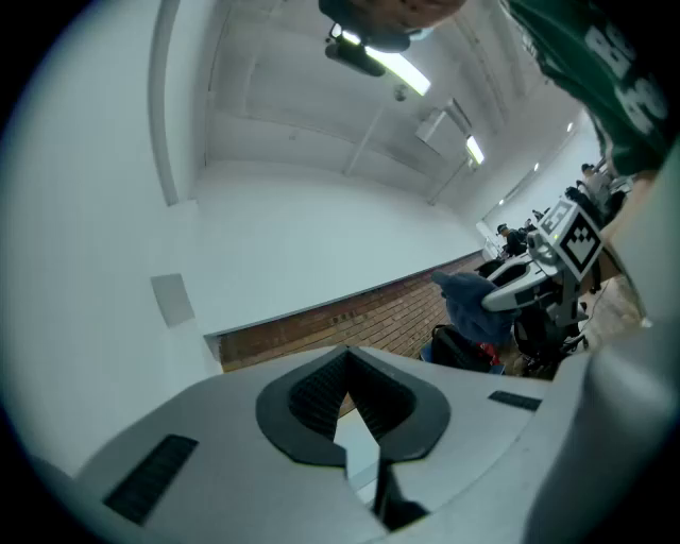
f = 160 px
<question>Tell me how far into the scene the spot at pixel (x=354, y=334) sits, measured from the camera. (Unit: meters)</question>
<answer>1.10 metres</answer>
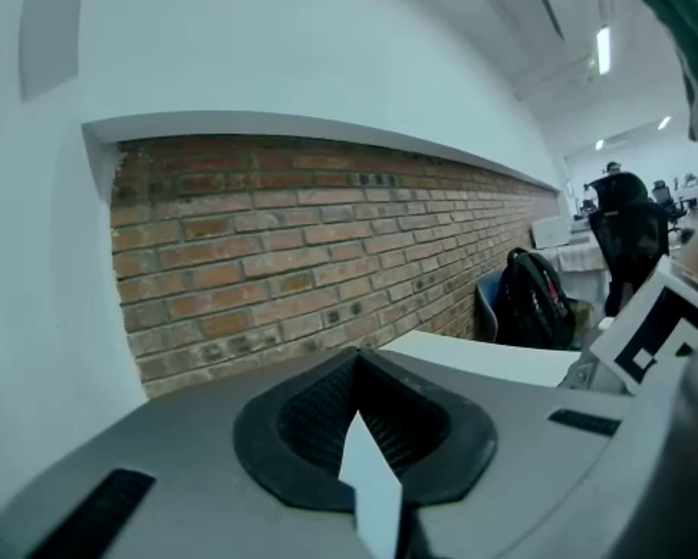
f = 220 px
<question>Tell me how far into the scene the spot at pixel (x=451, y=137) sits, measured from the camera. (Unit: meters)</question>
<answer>0.77 metres</answer>
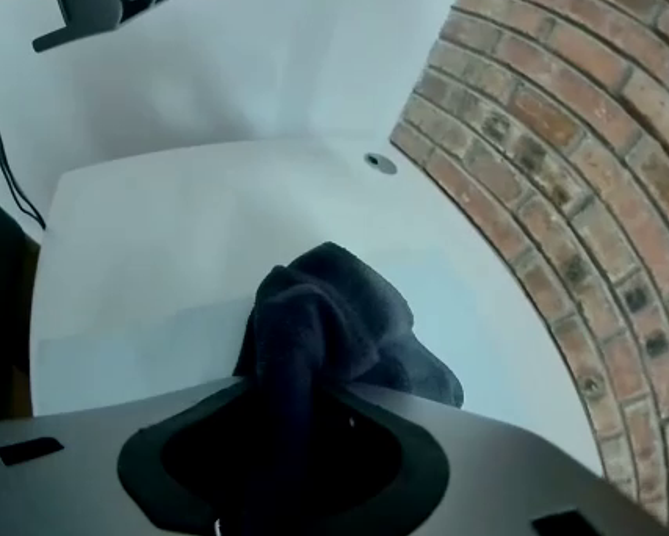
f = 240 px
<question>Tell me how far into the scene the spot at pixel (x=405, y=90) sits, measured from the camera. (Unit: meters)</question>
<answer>0.41 metres</answer>
